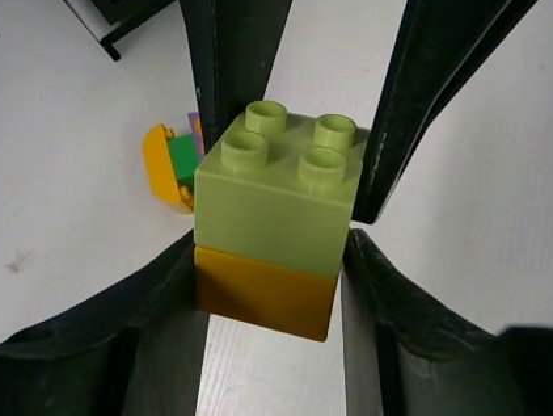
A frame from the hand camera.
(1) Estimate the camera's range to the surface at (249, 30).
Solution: 4.4 in
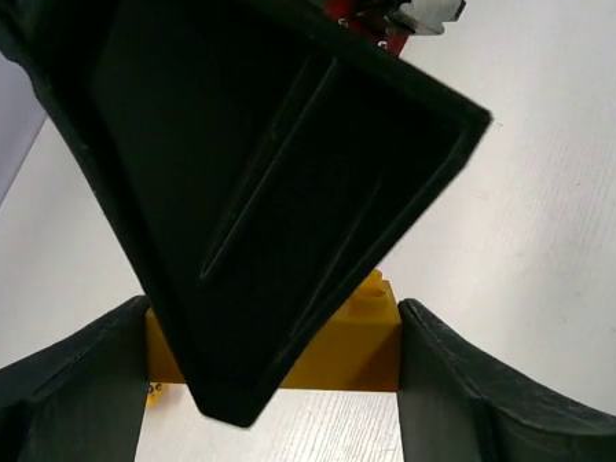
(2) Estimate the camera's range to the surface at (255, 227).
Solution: 3.6 in
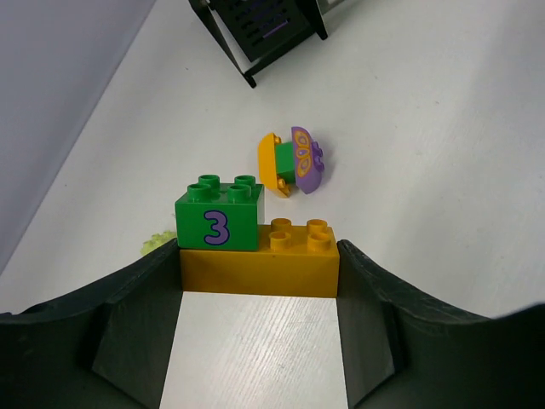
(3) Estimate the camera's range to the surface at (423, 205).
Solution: 11.7 in
